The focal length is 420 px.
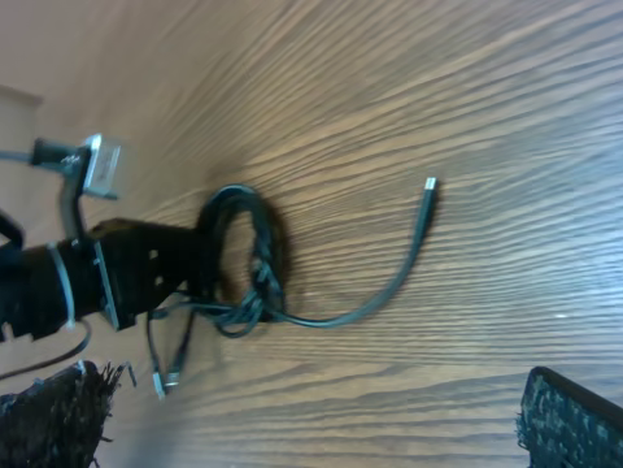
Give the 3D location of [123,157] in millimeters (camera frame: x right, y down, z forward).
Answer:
(-131, -53, 296)

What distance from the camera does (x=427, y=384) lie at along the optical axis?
0.224m

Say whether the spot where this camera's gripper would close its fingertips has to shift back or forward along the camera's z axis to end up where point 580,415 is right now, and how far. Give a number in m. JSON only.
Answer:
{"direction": "back", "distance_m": 0.020}

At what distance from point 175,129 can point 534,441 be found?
44.7 cm

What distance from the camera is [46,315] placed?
0.274 metres

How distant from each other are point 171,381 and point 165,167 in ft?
0.741

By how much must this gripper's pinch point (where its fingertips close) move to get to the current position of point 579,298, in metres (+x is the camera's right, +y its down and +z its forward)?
(0.114, -0.007, 0.083)

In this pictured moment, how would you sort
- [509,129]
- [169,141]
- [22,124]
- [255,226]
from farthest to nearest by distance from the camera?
1. [22,124]
2. [169,141]
3. [255,226]
4. [509,129]

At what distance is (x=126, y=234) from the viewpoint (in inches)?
11.43

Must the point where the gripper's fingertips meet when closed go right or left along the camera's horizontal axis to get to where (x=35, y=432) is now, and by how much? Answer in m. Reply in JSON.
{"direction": "left", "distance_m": 0.048}

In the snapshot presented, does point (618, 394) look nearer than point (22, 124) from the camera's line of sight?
Yes

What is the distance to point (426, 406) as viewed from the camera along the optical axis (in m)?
0.224

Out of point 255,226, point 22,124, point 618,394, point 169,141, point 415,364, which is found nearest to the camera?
point 618,394

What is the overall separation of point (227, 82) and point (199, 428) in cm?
31.4

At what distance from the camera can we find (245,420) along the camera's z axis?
32.9cm

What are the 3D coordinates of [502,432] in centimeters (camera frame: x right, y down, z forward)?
(9.0, 9.3, 19.5)

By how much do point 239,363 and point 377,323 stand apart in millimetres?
142

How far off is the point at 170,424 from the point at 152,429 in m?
0.039

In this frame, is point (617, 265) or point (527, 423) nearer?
point (527, 423)

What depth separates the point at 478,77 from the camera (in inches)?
8.68

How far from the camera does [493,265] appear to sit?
20.5cm

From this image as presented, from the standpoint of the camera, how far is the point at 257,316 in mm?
318

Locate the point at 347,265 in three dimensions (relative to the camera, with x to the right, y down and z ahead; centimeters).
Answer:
(2.3, 2.0, 27.2)

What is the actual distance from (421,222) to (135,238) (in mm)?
194

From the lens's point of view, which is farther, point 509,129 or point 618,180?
point 509,129

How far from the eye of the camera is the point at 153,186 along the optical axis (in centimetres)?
48.5

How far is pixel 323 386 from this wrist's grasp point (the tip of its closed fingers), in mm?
193
